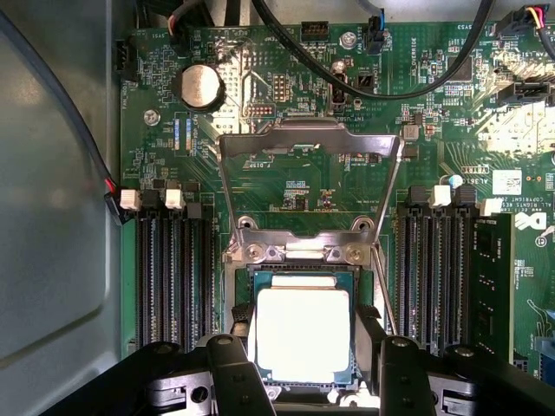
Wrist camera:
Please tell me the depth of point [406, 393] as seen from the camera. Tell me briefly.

Roughly 7.2 cm from the viewpoint.

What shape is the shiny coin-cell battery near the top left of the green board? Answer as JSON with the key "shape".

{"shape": "round"}

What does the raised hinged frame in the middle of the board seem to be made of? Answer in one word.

Metal

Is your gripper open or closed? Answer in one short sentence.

Your gripper is open, with its jaws apart.

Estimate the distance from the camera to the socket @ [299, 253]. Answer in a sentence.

The camera is 15.7 cm from the socket @ [299, 253].

